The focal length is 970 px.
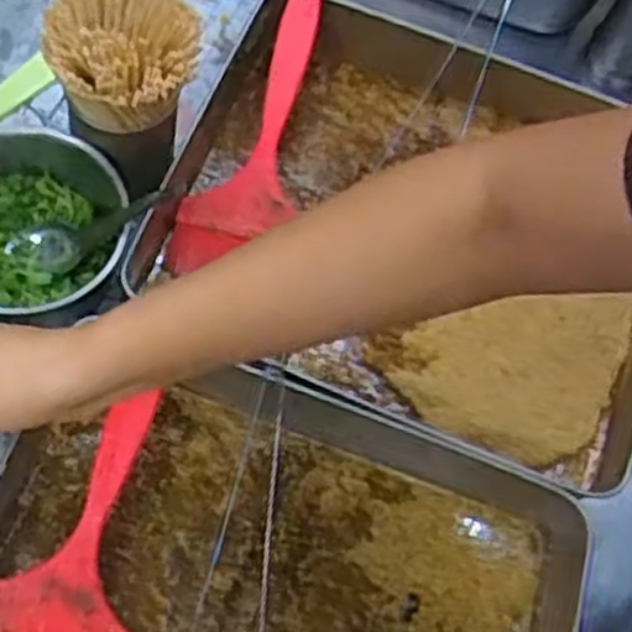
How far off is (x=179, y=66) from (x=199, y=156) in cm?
10.2

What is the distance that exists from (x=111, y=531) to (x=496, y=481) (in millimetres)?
244

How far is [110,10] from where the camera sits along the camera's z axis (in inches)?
22.84

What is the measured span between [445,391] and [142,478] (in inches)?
7.95

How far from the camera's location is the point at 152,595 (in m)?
0.586

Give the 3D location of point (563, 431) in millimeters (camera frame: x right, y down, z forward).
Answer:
(152, 71, 650)

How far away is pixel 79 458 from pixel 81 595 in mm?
88

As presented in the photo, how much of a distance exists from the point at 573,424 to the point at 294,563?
19.8 cm

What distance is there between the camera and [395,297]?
487 mm

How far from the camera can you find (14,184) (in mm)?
655

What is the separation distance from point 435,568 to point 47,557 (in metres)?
0.239

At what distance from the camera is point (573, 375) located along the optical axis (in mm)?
662

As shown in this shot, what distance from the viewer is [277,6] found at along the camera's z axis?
74.7 centimetres

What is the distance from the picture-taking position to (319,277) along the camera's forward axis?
47.7cm

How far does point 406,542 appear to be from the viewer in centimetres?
63.2

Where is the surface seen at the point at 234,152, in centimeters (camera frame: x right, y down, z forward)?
(-6.2, -12.1, 71.3)

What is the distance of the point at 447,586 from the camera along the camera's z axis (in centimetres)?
62.7

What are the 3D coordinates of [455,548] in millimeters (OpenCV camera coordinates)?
(83, 144, 636)
